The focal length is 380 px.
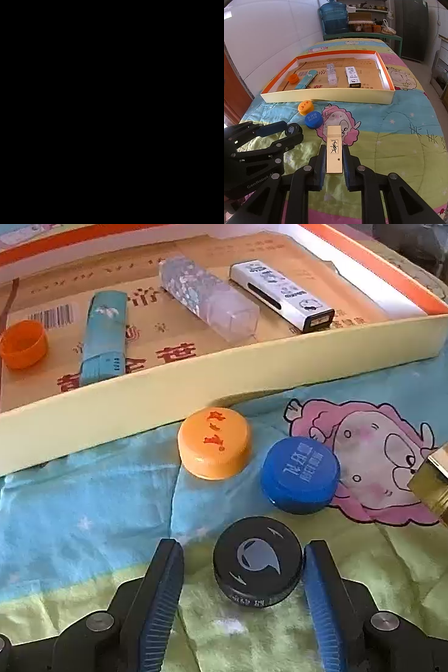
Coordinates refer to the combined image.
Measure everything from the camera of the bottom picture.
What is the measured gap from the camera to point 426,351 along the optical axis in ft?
0.644

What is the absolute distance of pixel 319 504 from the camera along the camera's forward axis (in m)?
0.135

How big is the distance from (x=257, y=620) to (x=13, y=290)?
0.301 metres

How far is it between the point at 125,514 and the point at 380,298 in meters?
0.227

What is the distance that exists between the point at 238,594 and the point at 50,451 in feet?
0.318

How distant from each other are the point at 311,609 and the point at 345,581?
16 millimetres

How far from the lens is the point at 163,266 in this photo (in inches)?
8.74

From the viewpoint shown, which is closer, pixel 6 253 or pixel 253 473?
pixel 253 473

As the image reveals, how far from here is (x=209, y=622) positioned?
0.113 metres

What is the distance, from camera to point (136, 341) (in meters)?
0.203

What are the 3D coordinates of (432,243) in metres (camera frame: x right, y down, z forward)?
(0.863, -0.868, 1.226)

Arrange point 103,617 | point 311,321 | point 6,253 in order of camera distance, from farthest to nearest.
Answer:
point 6,253 > point 311,321 > point 103,617

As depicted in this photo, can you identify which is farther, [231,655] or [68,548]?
[68,548]

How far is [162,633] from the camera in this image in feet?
0.294

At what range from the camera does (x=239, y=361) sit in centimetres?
15.3

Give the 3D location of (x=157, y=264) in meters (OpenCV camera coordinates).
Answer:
(-0.055, -0.148, 0.274)

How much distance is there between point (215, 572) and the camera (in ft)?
0.388
